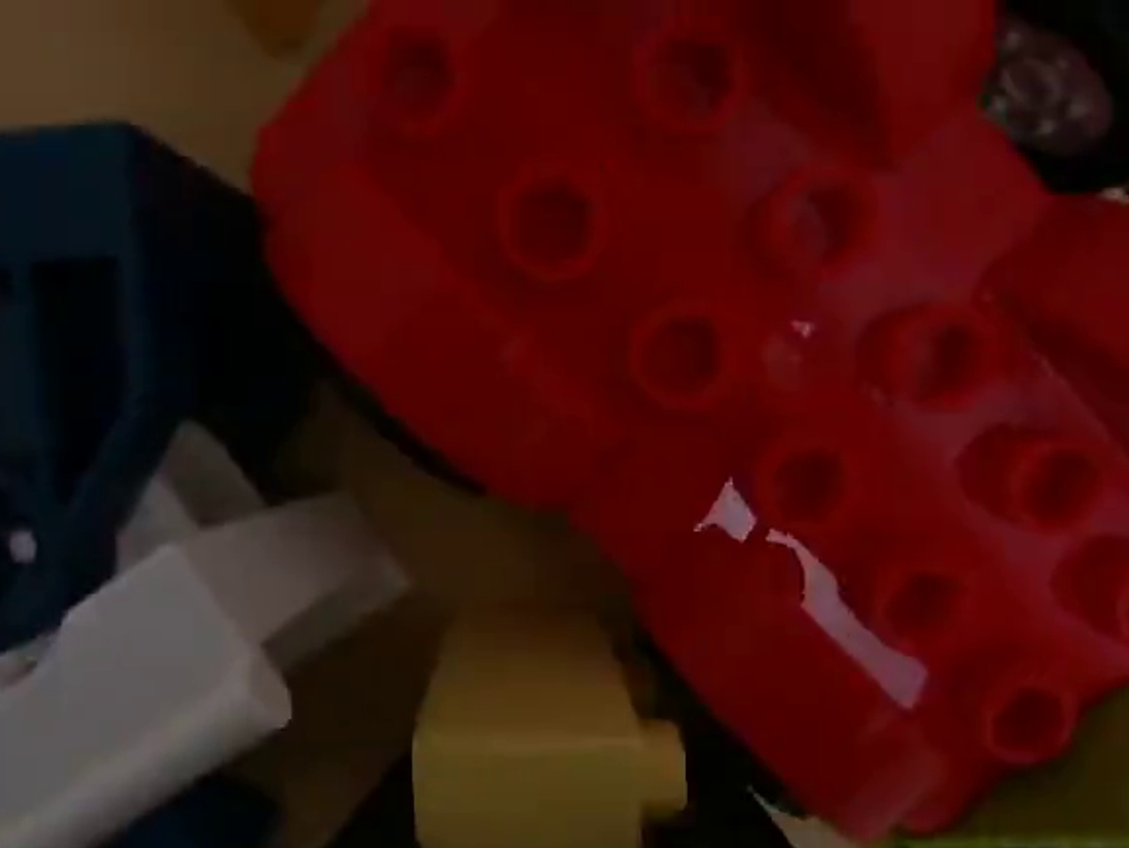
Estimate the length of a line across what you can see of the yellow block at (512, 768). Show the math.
Actual size ~ 2.6 cm
Edge pixels: (413, 768), (684, 768)
Size in pixels = 684 - 413 = 271 px
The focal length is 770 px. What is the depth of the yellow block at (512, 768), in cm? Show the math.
Depth = focal length * actual size / size in pixels = 770 * 2.6 / 271 = 7.4 cm
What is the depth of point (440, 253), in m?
0.063
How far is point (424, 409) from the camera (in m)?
0.064
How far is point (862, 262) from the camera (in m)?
0.064
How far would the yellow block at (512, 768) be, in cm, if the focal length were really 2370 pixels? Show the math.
Depth = focal length * actual size / size in pixels = 2370 * 2.6 / 271 = 22.7 cm
